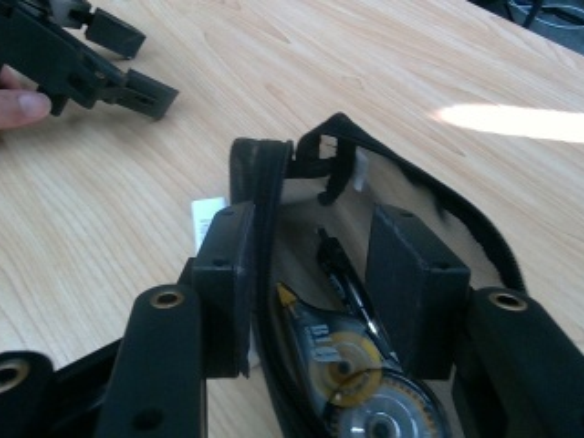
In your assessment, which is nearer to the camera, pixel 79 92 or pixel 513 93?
pixel 79 92

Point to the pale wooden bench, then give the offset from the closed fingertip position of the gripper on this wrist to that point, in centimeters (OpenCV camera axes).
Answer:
[70, 265], offset (-12.3, 1.9, 9.4)

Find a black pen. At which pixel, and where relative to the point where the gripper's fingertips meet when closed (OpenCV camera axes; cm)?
[349,278], offset (2.4, 2.2, 7.7)

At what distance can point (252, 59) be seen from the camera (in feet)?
1.073

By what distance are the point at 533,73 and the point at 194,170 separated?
0.292 metres

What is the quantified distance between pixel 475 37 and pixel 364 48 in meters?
0.108

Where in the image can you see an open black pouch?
(471, 234)

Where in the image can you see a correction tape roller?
(353, 375)

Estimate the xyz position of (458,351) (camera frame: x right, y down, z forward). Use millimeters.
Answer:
(33, 26, 79)

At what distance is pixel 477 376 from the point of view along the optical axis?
7.2 cm

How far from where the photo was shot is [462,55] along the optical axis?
0.348 m

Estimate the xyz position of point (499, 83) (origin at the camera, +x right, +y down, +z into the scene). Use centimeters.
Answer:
(16.8, -11.1, 32.8)

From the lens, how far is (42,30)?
0.200 meters

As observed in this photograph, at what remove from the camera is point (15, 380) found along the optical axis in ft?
0.182

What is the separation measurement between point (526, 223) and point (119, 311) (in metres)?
0.237

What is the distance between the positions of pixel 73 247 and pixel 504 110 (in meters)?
0.314

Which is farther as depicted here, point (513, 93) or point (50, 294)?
point (513, 93)

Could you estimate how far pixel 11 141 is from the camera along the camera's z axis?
0.257m

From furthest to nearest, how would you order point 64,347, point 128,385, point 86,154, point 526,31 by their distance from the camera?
point 526,31
point 86,154
point 64,347
point 128,385

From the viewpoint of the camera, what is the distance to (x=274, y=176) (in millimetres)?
163

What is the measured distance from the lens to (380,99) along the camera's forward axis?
12.04 inches
